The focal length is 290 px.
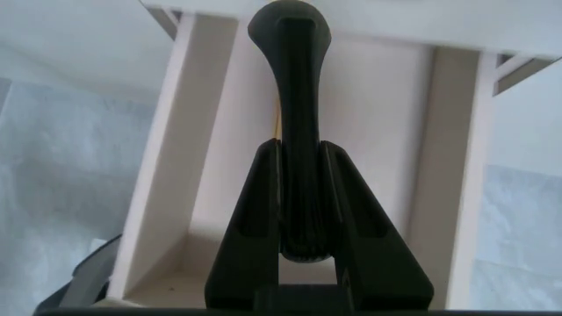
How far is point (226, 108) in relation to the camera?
0.472m

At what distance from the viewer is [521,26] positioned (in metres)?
0.209

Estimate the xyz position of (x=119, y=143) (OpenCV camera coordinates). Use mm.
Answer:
(-527, -48, 944)

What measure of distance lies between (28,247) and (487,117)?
124.7 centimetres

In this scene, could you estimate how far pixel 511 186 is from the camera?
2.562 feet

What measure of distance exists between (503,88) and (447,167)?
102 mm

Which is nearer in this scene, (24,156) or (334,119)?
(334,119)

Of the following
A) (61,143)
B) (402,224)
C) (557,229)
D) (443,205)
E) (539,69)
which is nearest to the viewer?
(539,69)

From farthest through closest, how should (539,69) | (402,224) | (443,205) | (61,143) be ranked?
(61,143) > (402,224) > (443,205) > (539,69)

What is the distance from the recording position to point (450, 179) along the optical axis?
329mm

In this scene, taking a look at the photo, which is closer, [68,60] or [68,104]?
[68,60]

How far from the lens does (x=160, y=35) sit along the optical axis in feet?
1.110

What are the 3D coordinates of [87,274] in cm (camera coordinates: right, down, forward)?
(-42.4, 25.8, 63.0)

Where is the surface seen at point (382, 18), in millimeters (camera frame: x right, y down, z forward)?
(85, -115, 235)

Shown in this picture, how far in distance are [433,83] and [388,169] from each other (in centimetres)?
14.5

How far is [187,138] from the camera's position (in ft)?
1.294

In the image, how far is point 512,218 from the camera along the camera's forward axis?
2.532 ft

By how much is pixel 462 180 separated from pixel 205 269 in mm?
377

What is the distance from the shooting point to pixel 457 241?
296 mm

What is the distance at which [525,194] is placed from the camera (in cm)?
77.5

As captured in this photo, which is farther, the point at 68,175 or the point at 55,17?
the point at 68,175

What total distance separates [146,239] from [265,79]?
0.292 metres

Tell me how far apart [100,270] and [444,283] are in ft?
2.161
